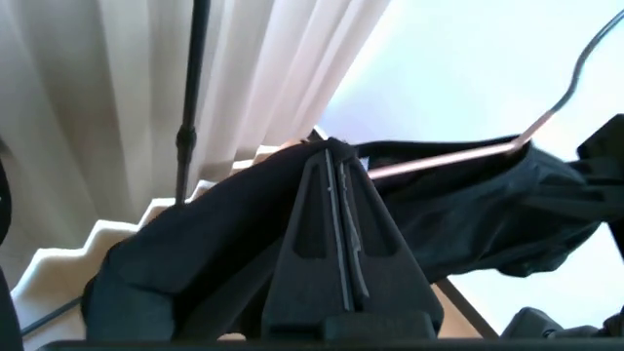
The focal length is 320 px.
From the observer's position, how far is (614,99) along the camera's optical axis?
91.6 cm

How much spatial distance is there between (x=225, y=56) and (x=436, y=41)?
842 mm

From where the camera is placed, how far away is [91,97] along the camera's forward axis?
2.232 feet

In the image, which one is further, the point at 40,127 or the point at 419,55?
the point at 419,55

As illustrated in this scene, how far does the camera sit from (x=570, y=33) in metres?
0.92

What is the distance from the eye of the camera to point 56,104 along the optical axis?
63.9 centimetres

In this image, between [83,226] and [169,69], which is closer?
[169,69]

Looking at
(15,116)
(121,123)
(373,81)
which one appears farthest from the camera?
(373,81)

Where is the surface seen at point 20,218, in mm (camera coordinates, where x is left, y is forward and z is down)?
(774, 846, 116)

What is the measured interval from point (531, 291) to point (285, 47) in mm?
1327

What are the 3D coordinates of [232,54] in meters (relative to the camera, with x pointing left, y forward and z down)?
(0.198, 0.824, -0.317)

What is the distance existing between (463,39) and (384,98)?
1.354ft

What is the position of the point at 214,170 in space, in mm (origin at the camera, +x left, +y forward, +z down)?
(354, 1187, -21)

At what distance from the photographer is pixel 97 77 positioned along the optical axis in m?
0.66

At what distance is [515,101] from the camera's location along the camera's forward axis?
108.3cm

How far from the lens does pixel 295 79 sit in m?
1.07

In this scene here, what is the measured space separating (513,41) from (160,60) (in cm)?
107.2

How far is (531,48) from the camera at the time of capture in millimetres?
1001

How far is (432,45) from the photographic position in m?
1.24

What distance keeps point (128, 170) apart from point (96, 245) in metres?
0.43

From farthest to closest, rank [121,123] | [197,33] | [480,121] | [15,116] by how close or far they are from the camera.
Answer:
[480,121] > [121,123] > [15,116] > [197,33]

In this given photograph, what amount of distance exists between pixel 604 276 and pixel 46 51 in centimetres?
165.4
